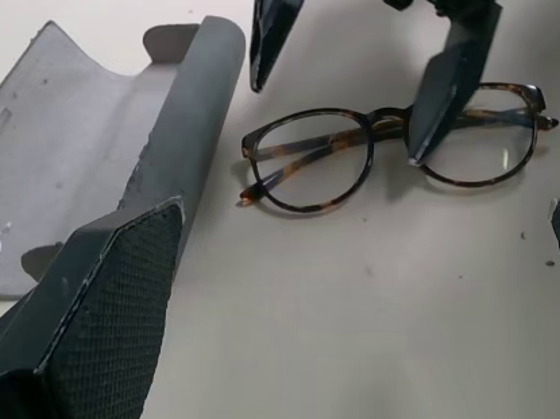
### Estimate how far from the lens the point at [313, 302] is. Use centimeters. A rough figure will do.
roughly 19 cm

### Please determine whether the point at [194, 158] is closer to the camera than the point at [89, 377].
no

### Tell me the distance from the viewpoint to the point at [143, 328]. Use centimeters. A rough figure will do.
roughly 8 cm

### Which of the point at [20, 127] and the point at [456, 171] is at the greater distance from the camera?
the point at [20, 127]

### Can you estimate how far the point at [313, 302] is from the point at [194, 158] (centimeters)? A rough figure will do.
roughly 9 cm

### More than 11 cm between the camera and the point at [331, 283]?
yes

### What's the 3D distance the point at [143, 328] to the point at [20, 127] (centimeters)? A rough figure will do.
roughly 24 cm

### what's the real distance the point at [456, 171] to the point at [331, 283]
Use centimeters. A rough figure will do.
roughly 7 cm

